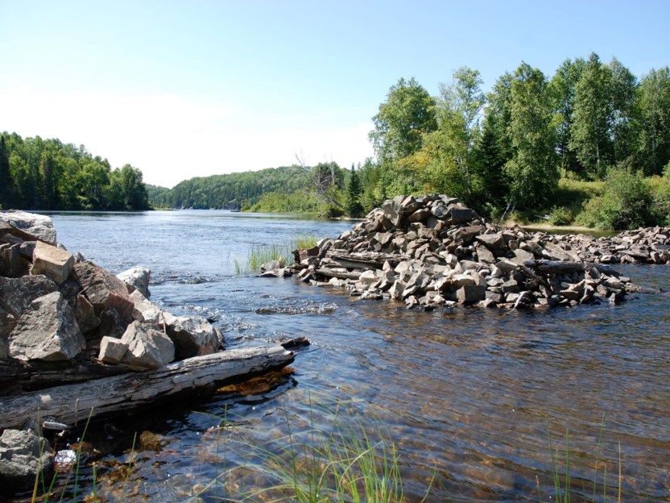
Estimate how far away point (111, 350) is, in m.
5.117
